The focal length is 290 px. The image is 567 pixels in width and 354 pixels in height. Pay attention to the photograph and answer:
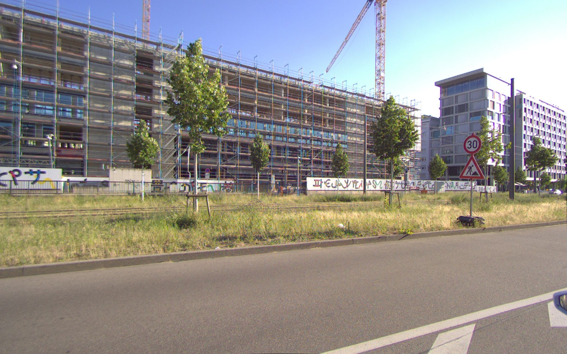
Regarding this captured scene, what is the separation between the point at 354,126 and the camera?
2494 inches

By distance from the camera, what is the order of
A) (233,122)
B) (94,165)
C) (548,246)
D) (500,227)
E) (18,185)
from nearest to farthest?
1. (548,246)
2. (500,227)
3. (18,185)
4. (94,165)
5. (233,122)

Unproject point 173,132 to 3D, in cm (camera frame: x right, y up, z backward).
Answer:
(-1585, 628, -4099)

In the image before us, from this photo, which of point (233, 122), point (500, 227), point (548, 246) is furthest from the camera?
point (233, 122)

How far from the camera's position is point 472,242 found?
7.04 m

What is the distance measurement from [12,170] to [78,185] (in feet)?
17.8

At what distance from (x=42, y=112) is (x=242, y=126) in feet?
83.2

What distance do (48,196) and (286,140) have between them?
38.1 metres

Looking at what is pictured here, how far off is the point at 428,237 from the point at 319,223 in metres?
2.96

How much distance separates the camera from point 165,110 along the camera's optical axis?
922 centimetres

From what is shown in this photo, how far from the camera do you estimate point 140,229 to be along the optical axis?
792 cm

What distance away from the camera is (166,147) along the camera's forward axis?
4188 centimetres

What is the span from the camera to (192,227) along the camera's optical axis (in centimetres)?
781

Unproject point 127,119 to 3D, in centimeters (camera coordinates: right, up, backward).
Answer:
(-2158, 788, -3966)

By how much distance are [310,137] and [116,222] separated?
4904cm

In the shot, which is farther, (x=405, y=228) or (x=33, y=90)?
(x=33, y=90)

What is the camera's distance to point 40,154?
3337cm

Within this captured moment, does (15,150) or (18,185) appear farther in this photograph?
(15,150)

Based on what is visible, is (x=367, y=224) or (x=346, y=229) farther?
(x=367, y=224)

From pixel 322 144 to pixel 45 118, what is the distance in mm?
42990

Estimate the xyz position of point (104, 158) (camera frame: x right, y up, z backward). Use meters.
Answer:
(-23.67, 2.54, -37.97)

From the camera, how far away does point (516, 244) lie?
6884 millimetres

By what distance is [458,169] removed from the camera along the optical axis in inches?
380
